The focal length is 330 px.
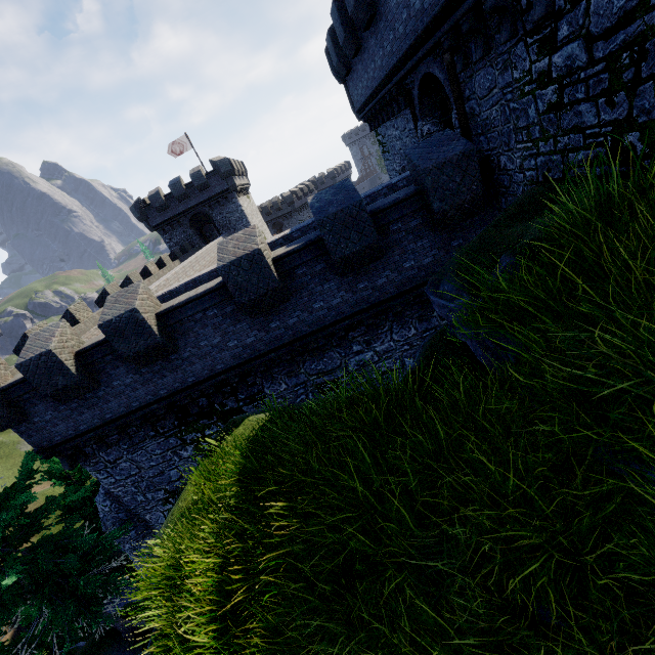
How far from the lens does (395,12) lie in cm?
935

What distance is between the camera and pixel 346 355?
1158cm

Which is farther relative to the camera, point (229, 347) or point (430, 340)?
point (229, 347)

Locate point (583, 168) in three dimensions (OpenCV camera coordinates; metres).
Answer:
(4.71, -2.93, 6.02)

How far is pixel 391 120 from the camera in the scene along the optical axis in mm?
15141

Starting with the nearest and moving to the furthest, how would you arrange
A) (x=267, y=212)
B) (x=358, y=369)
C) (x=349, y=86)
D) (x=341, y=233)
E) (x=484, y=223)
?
(x=341, y=233)
(x=484, y=223)
(x=358, y=369)
(x=349, y=86)
(x=267, y=212)

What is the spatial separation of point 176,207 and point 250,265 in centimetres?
3197

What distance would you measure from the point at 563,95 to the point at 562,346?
5834mm

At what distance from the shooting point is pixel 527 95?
259 inches

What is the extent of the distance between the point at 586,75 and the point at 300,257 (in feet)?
22.4

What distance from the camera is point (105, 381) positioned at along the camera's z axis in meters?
10.8

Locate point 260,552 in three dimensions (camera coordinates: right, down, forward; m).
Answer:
(-0.74, 2.47, 3.60)

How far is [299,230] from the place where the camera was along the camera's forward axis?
42.9 ft

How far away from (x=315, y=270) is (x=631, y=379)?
26.6 feet

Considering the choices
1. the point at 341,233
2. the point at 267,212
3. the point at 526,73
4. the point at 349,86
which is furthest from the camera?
the point at 267,212

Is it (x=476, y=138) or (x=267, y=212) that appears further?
(x=267, y=212)

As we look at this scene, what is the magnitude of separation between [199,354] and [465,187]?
362 inches

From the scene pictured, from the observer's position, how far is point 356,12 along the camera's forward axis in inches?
433

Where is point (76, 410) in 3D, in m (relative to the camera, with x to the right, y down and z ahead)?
(-8.59, 2.85, 11.20)

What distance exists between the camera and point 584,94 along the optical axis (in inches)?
212

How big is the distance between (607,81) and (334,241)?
5.81 metres

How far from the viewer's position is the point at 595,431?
2.24 meters

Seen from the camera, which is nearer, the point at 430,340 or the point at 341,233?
the point at 430,340
